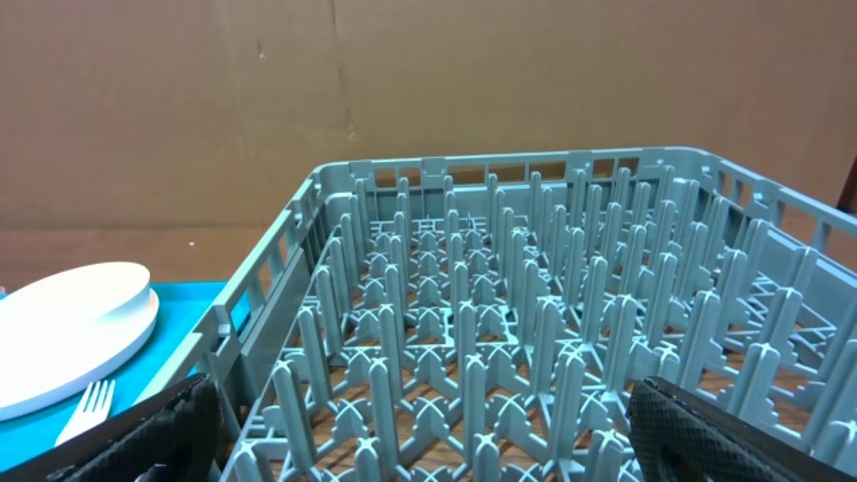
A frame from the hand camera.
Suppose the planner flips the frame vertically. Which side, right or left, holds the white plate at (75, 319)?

left

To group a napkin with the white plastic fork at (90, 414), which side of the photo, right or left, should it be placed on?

left

